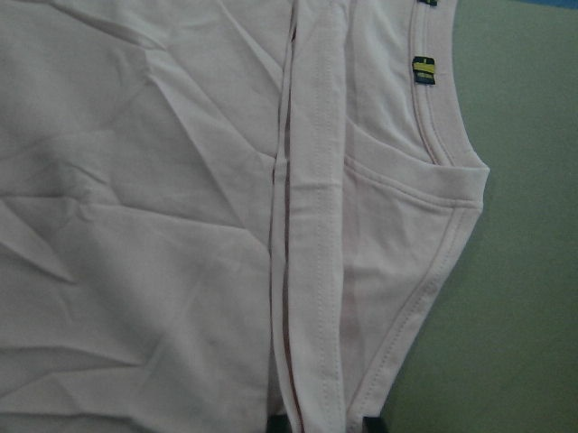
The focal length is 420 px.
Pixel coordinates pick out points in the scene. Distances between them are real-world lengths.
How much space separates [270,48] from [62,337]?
0.567ft

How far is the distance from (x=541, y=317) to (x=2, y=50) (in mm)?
295

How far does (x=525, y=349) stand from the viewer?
0.19m

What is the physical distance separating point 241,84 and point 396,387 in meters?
0.16

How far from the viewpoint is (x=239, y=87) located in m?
0.22

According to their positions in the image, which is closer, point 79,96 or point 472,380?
point 472,380

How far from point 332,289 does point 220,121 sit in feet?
0.33

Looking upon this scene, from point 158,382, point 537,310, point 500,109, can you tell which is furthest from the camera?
point 500,109

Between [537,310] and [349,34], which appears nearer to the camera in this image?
[537,310]

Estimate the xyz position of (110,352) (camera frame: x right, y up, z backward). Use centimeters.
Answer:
(-7.4, -5.6, -17.2)

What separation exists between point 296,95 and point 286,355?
12.9 cm

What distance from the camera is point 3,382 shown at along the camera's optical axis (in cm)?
16.5

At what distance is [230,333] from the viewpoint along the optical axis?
0.18 metres

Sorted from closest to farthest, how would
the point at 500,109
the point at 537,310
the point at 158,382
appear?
the point at 158,382 < the point at 537,310 < the point at 500,109

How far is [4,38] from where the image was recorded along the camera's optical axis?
0.22 meters

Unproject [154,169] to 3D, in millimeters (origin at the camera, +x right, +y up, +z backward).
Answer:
(-65, 22, -199)

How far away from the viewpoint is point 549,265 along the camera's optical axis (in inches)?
7.86

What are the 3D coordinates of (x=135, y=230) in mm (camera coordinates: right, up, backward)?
(-70, -7, -189)

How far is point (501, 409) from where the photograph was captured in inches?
6.99

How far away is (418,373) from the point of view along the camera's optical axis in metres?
0.18

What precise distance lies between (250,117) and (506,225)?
5.41 inches

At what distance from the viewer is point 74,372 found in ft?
0.55

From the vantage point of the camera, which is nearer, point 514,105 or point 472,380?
point 472,380
